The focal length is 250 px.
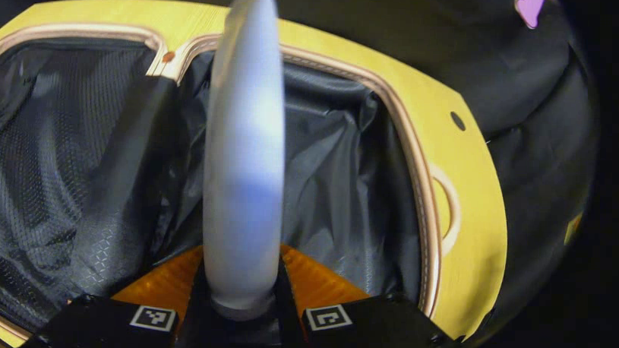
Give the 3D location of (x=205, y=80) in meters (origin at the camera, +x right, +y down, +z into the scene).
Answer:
(-0.099, -0.103, 0.205)

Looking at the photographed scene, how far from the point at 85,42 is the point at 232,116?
0.691 feet

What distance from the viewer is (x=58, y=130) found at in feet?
0.30

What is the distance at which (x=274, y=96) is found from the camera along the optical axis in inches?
3.12

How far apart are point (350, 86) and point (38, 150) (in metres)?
0.29

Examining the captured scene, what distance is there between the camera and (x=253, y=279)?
0.09m

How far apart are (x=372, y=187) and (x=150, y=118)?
208 millimetres

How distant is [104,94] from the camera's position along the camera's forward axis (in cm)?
12.0

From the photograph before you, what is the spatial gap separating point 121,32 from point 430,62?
58.9 cm

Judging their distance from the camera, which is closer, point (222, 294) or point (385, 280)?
point (222, 294)

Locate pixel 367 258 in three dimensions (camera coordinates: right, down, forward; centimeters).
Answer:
(5.8, 8.9, 21.2)

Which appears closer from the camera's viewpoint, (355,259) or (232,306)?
(232,306)

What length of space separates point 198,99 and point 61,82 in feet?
0.43

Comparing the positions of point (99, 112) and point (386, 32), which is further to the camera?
point (386, 32)

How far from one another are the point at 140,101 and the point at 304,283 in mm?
151

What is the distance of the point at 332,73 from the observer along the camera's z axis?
0.23 metres

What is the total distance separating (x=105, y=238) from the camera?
0.08 meters

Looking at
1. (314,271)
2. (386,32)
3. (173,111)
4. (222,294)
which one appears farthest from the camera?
(386,32)

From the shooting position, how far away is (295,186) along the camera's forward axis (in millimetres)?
213

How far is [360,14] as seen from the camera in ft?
1.15

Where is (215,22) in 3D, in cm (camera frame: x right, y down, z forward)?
(-13.3, -26.9, 28.9)

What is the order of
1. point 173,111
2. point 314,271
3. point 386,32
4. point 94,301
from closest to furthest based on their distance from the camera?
point 94,301, point 314,271, point 173,111, point 386,32

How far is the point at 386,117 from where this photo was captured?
0.24m
